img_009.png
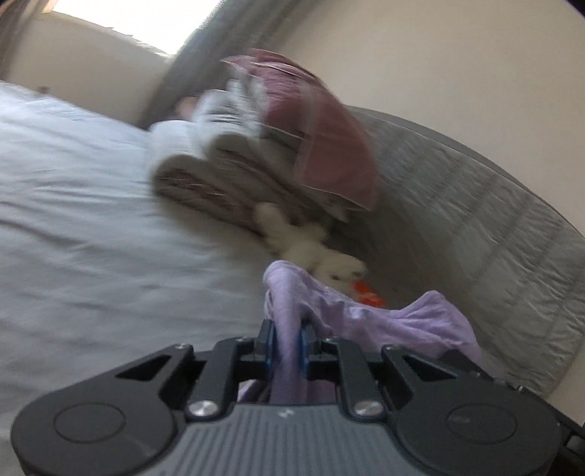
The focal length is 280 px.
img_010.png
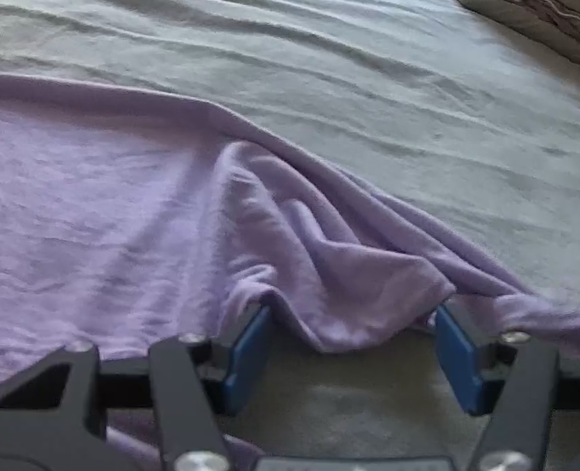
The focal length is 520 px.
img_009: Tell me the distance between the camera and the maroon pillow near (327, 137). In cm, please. 61.8
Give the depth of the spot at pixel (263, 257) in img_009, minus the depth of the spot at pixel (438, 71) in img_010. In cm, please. 25.2
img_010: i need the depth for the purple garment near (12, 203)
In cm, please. 18.0
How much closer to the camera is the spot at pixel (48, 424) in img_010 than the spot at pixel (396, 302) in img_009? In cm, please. 72.0
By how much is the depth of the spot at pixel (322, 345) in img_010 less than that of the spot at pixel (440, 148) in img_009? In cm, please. 74.2
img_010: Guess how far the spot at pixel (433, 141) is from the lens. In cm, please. 32.8
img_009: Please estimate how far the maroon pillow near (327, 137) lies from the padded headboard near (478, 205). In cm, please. 54.7
